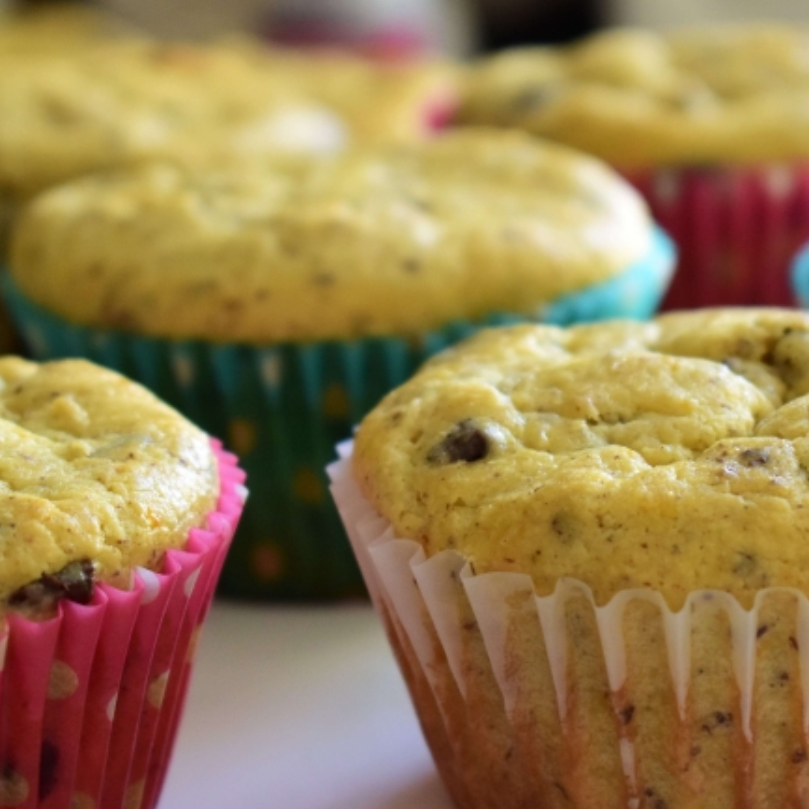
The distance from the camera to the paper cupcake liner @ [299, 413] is 0.25 meters.
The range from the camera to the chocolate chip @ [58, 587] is 0.19 meters.
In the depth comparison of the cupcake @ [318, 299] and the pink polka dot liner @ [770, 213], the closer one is the cupcake.
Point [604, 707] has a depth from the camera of 0.20 meters.
